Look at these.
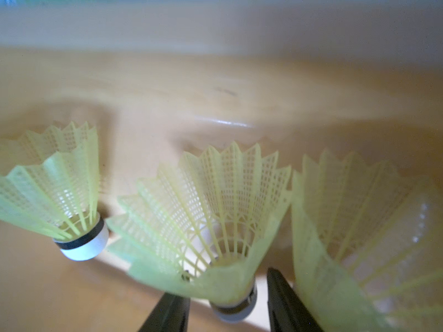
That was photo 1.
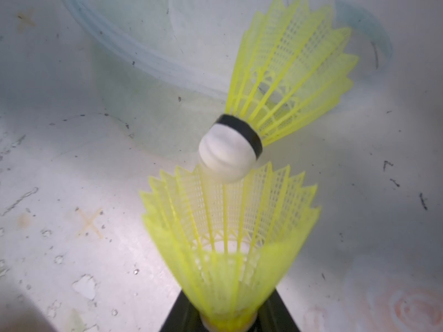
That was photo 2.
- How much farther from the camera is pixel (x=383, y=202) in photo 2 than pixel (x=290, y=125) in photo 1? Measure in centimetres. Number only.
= 4.3
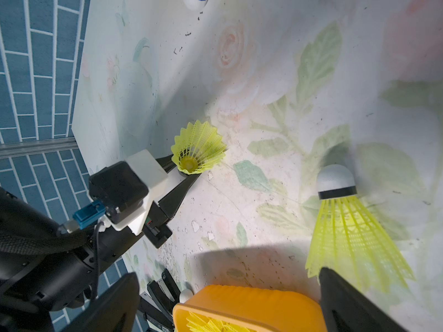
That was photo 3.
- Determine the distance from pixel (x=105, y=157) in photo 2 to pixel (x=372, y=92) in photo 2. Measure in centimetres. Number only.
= 20.7
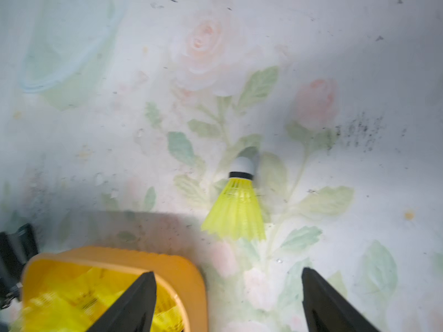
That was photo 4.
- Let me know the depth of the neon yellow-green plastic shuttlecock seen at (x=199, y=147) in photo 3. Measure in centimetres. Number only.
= 21.9
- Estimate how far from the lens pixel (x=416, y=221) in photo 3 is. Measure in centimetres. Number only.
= 13.1
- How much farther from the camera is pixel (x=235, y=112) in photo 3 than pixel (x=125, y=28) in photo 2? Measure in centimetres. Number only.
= 5.0
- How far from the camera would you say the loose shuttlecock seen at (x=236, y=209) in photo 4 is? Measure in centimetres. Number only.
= 19.2
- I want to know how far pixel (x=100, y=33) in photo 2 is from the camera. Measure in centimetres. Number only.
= 16.6
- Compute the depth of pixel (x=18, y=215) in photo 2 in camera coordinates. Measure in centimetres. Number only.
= 16.5
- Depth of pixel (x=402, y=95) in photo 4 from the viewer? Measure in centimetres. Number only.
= 17.5
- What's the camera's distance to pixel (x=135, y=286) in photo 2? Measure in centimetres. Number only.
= 14.5
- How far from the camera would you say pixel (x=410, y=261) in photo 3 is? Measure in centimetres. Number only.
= 13.8
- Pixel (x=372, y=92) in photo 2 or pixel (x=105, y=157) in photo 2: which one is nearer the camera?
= pixel (x=372, y=92) in photo 2
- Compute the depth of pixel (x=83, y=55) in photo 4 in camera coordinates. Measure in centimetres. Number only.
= 31.6
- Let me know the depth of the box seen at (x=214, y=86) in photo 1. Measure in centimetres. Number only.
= 8.3
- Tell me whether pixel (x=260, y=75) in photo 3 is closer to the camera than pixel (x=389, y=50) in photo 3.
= No
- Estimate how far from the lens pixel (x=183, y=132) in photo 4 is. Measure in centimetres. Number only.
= 25.1
